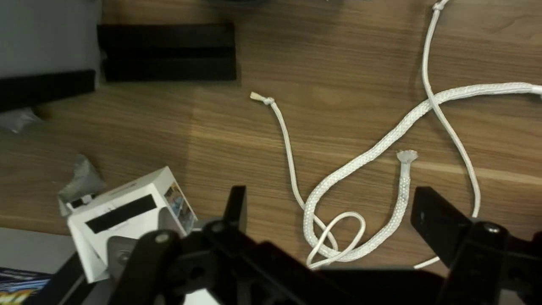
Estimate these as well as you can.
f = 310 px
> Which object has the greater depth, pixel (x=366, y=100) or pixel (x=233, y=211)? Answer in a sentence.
Of pixel (x=366, y=100) and pixel (x=233, y=211), the more remote from the camera is pixel (x=366, y=100).
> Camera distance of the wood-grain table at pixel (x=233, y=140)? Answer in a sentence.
The camera is separated from the wood-grain table at pixel (x=233, y=140) by 407 mm.
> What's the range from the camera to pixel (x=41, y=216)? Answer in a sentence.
The photo places pixel (x=41, y=216) at a depth of 438 mm.
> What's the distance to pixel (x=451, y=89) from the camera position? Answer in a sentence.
Pixel (x=451, y=89) is at a depth of 387 mm.
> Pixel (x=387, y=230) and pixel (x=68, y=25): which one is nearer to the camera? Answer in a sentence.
Of pixel (x=68, y=25) and pixel (x=387, y=230), the one nearer the lens is pixel (x=68, y=25).
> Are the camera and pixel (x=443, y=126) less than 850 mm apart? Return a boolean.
true
